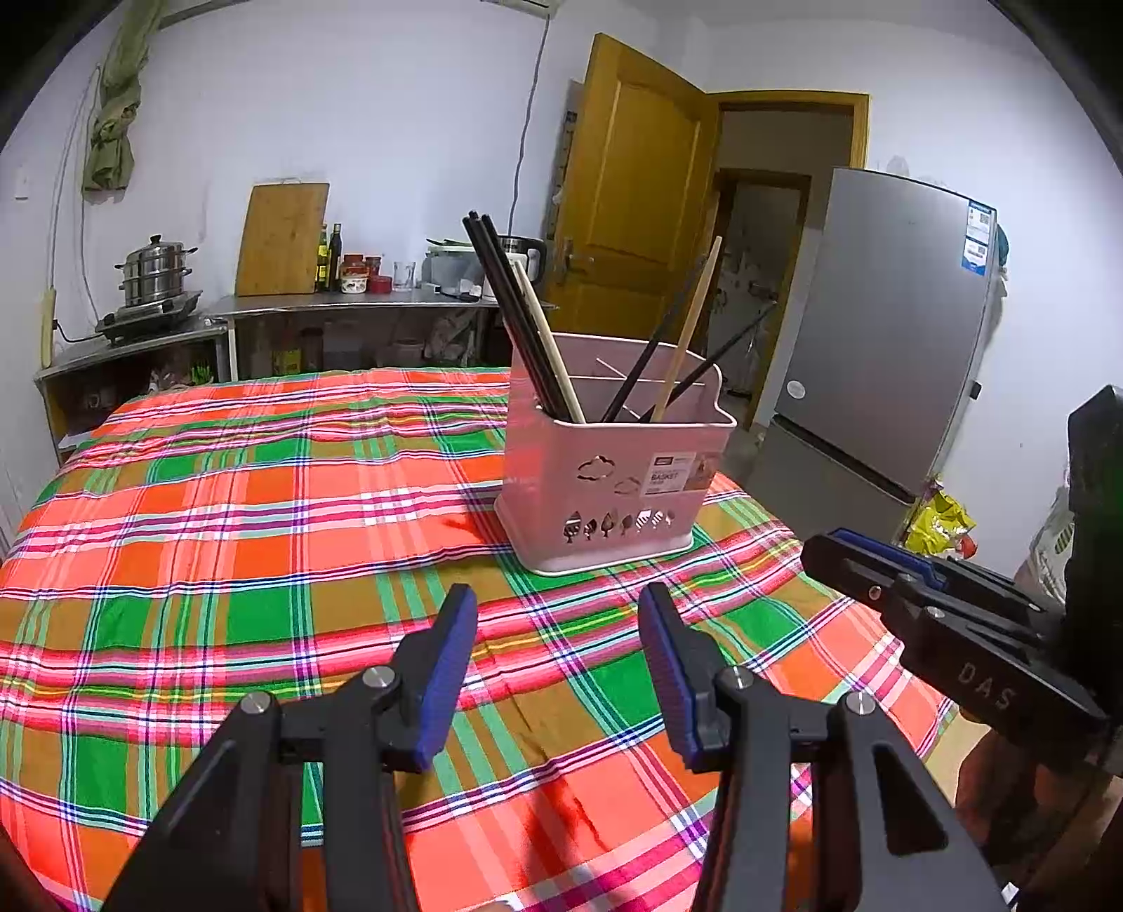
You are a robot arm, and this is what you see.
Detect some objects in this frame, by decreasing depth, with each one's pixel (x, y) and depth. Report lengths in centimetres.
- wooden door: [636, 189], 147.1 cm
- wooden cutting board: [278, 255], 115.6 cm
- pink plastic basket: [573, 498], 26.3 cm
- black chopstick: [512, 305], 19.5 cm

